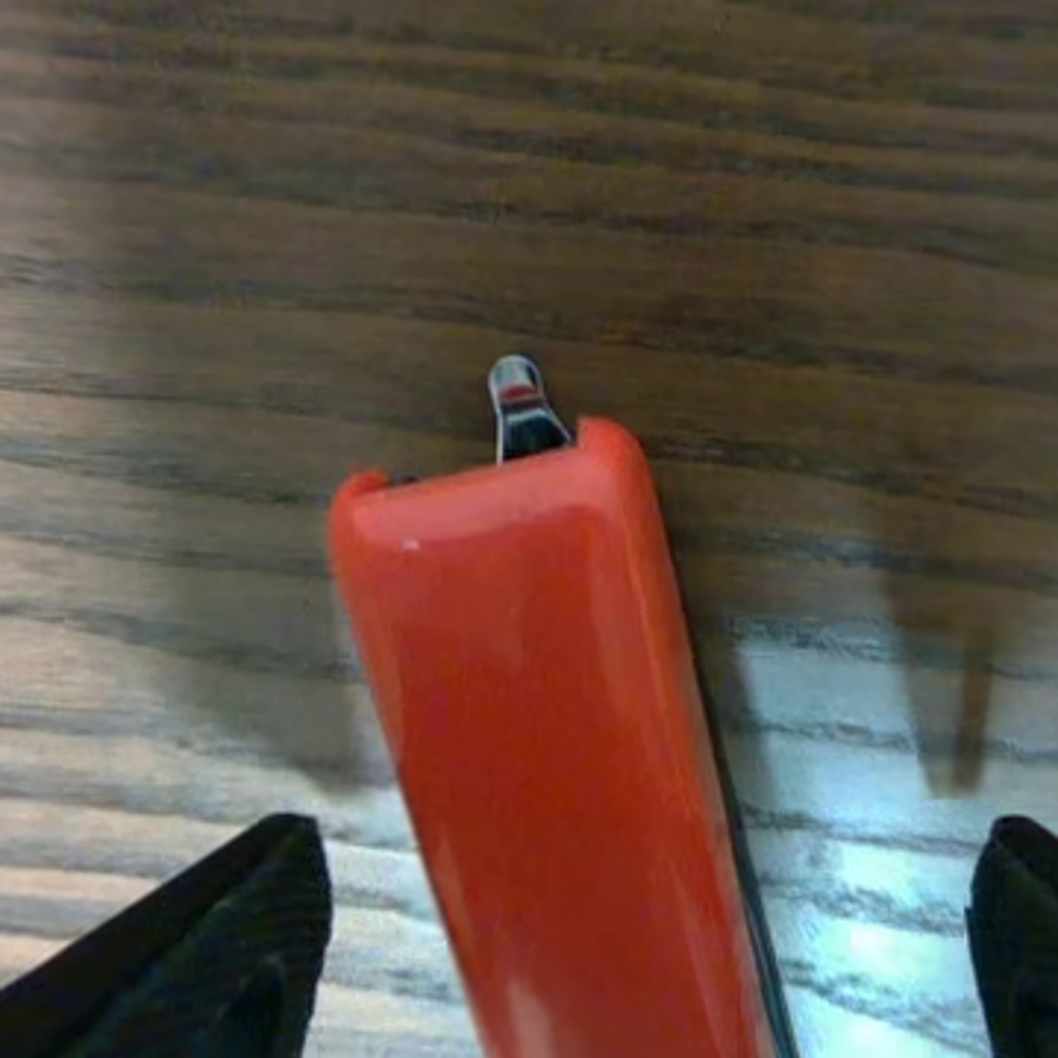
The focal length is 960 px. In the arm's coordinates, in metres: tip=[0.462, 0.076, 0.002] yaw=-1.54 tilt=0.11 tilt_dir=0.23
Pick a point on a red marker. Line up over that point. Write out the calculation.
Red marker: at (548, 733)
Where the gripper would land: (631, 867)
Offset right in the picture ≈ -0.006 m
Offset up in the picture ≈ 0.025 m
Picture right, in the arm's axes = (cos(yaw), sin(yaw)) = (cos(-1.54), sin(-1.54)) = (0.031, -1.000)
Picture up, in the arm's axes = (-sin(yaw), cos(yaw)) = (1.000, 0.031)
Move = offset right * picture right + offset up * picture up = -0.006 * (0.031, -1.000) + 0.025 * (1.000, 0.031) = (0.025, 0.007) m
Target = tip + move = (0.462, 0.076) + (0.025, 0.007) = (0.487, 0.083) m
Distance to move = sqrt(0.025^2 + 0.007^2) = 0.026 m
Already lined up (within 0.02 m)? 0.026 >= 0.02, so no
